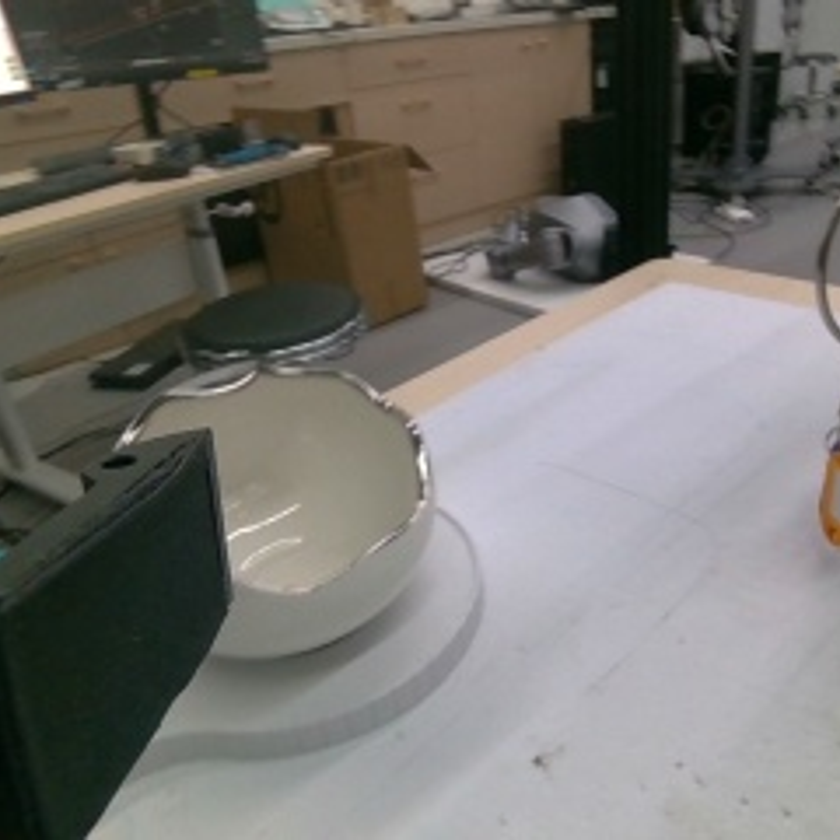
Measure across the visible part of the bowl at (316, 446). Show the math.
Physical span ≈ 12.8 cm
Edges: (236, 364), (355, 628)
Span in the image = √((355 − 236)² + (628 − 364)²) = 290 px
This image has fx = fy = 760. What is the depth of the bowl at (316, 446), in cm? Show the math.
Depth = focal length × physical span / span in the image = 760 × 12.8 / 290 = 33.5 cm
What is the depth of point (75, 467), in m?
1.81
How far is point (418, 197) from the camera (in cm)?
308.4
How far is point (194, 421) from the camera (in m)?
0.33
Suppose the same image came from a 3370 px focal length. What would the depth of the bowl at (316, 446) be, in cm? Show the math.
Depth = focal length × physical span / span in the image = 3370 × 12.8 / 290 = 148.7 cm
